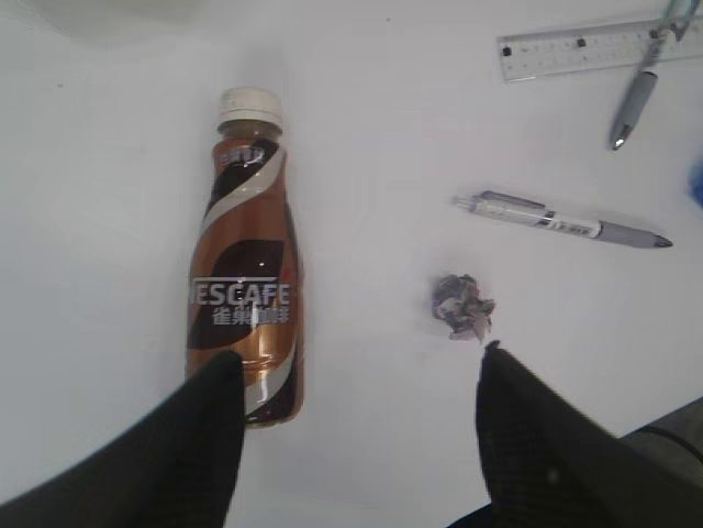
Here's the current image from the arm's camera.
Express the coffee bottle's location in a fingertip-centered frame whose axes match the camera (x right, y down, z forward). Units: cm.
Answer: (-5.0, -0.3, 12.7)
